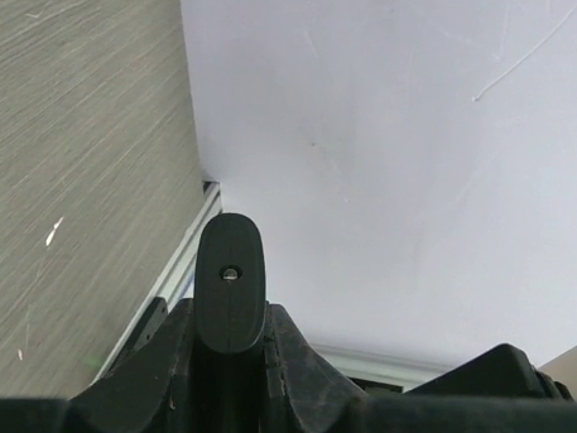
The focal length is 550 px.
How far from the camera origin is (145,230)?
1.757ft

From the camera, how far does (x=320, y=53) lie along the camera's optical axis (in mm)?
599

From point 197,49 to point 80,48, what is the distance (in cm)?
23.1

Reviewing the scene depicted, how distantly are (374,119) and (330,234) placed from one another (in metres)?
0.173

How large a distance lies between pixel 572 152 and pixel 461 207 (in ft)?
0.422

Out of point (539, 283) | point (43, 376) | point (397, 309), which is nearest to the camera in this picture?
point (43, 376)

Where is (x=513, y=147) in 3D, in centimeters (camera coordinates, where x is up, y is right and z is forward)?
(7.5, 24.4, 62.5)

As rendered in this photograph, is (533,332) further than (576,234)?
Yes

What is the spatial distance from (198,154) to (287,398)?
600 mm

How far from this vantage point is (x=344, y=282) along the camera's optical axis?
2.554ft

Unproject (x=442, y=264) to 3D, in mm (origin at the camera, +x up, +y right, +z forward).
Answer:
(-63, 198, 729)

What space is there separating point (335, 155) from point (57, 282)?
37.8 centimetres

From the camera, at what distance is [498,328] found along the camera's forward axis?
2.532 ft

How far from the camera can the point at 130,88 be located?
479 millimetres

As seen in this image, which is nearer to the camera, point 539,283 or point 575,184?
point 575,184

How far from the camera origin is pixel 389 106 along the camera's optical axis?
622mm

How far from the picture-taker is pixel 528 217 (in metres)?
0.669

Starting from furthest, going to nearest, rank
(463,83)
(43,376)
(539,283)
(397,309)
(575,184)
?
(397,309) → (539,283) → (575,184) → (463,83) → (43,376)

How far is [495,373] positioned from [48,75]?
12.81 inches

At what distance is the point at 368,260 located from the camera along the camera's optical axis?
74.9cm

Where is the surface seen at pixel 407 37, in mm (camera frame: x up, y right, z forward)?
(183, 119, 577)

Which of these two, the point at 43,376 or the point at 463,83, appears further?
the point at 463,83

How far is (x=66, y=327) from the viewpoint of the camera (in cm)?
40.9
